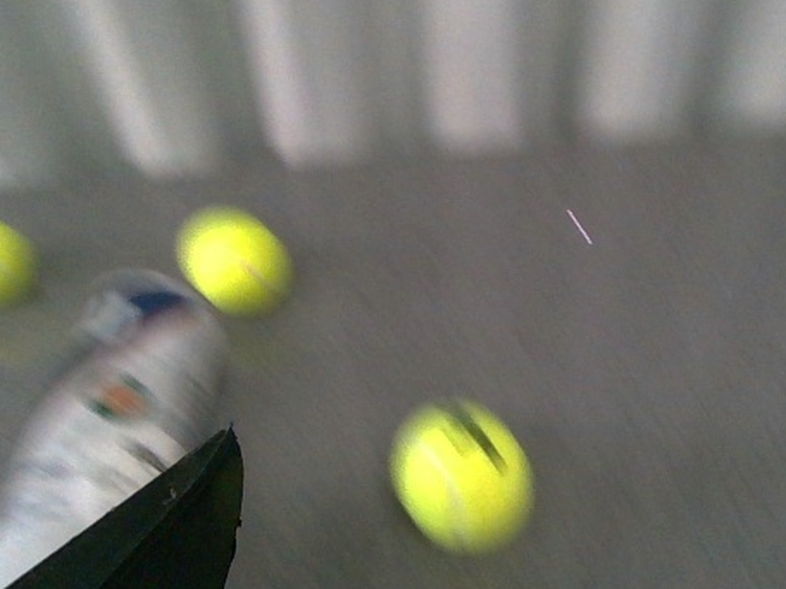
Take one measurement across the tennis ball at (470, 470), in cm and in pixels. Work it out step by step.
Actual span ≈ 6.6 cm
Endpoints: (409, 514), (514, 439)
Apparent span = √((514 − 409)² + (514 − 439)²) = 129 px
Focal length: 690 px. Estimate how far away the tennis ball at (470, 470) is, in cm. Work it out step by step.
Depth = focal length × actual span / apparent span = 690 × 6.6 / 129 = 35.3 cm
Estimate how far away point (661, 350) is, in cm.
52.0
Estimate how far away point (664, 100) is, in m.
0.69
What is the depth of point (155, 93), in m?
0.64
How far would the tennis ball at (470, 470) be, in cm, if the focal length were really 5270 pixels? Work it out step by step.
Depth = focal length × actual span / apparent span = 5270 × 6.6 / 129 = 269.6 cm
